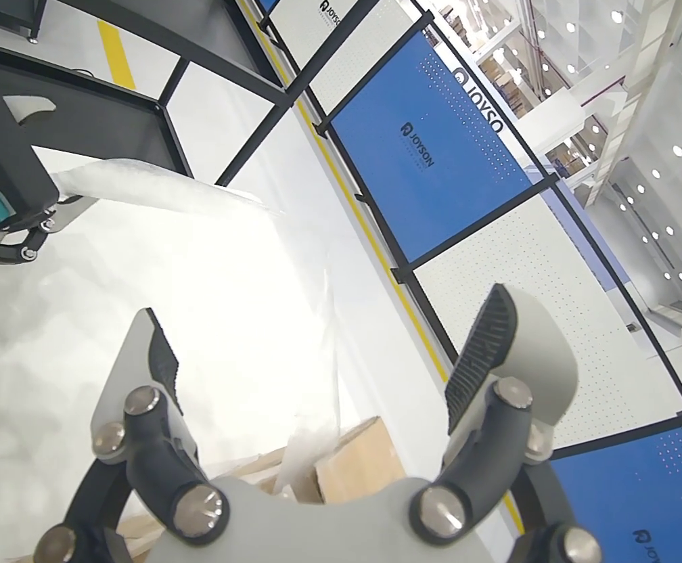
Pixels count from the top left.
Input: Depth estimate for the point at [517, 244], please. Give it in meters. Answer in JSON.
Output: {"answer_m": 2.02}
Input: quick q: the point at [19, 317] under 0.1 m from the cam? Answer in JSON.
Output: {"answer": false}
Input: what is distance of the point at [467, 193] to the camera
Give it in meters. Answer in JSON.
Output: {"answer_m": 2.16}
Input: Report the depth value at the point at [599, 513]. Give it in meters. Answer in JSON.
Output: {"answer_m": 1.80}
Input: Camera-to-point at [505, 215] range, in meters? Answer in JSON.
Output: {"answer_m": 2.05}
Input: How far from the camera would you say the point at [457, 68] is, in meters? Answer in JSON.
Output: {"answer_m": 2.16}
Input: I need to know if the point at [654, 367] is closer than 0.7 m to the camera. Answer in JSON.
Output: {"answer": false}
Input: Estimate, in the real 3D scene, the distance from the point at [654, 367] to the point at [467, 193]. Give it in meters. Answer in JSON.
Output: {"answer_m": 1.38}
